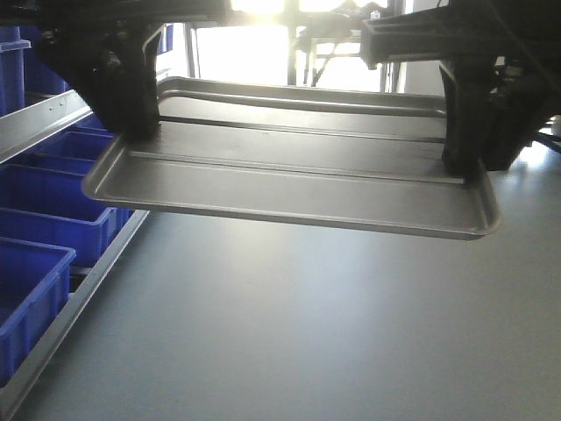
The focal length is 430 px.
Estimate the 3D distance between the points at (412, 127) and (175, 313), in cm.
138.5
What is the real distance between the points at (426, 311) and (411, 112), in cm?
134.0
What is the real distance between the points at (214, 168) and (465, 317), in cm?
142.6
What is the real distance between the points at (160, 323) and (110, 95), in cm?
134.6
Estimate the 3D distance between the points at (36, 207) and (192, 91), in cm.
156.7
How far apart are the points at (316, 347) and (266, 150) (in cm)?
117.2
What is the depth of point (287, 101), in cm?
34.2
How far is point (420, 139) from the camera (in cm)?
30.5
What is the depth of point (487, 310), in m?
1.52
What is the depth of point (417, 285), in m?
1.68
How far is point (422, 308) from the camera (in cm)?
154.0
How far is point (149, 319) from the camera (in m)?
1.52
